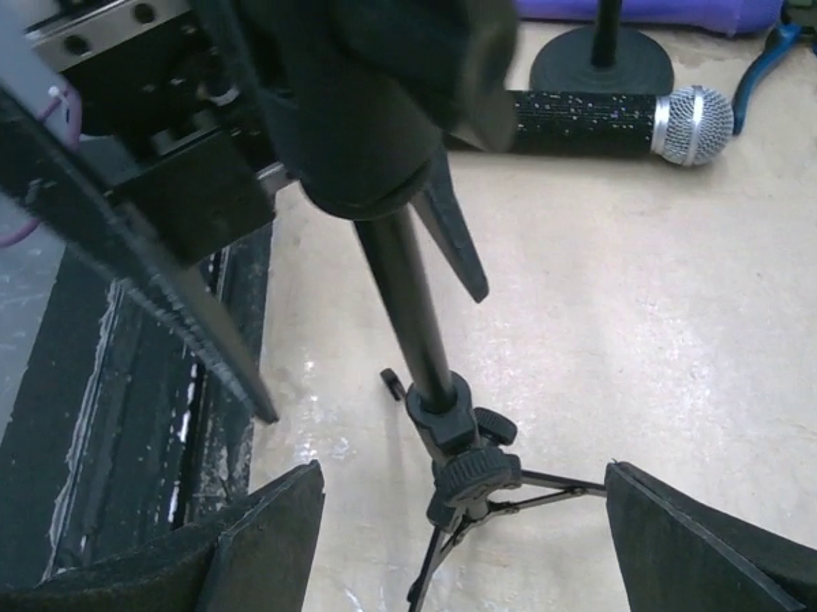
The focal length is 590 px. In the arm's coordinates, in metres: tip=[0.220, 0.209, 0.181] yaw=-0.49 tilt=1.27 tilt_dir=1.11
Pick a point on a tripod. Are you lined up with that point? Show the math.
Tripod: pixel (484, 469)
Where the gripper would land if lowered vertically: (496, 580)
Gap right in the image ≈ 0.004 m
Gap up in the image ≈ 0.014 m
Image right, in the arm's axes = (cos(yaw), sin(yaw)) = (cos(-0.49), sin(-0.49)) = (0.882, -0.471)
Image up, in the arm's axes = (-sin(yaw), cos(yaw)) = (0.471, 0.882)
Move = gap right × image right + gap up × image up = 0.004 × (0.882, -0.471) + 0.014 × (0.471, 0.882) = (0.010, 0.010) m
New position = tip + move = (0.220, 0.209) + (0.010, 0.010) = (0.230, 0.219) m
Length of the move = √(0.010² + 0.010²) = 0.014 m
Lined up (within 0.02 m)? 0.014 < 0.02, so yes
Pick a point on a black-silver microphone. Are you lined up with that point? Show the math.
Black-silver microphone: pixel (673, 126)
Where the gripper would land if lowered vertically: (496, 580)
Gap right in the image ≈ 0.124 m
Gap up in the image ≈ 0.265 m
Image right, in the arm's axes = (cos(yaw), sin(yaw)) = (cos(-0.49), sin(-0.49)) = (0.882, -0.471)
Image up, in the arm's axes = (-sin(yaw), cos(yaw)) = (0.471, 0.882)
Move = gap right × image right + gap up × image up = 0.124 × (0.882, -0.471) + 0.265 × (0.471, 0.882) = (0.234, 0.175) m
New position = tip + move = (0.220, 0.209) + (0.234, 0.175) = (0.454, 0.384) m
Length of the move = √(0.234² + 0.175²) = 0.292 m
Lined up (within 0.02 m)? 0.292 ≥ 0.02, so no
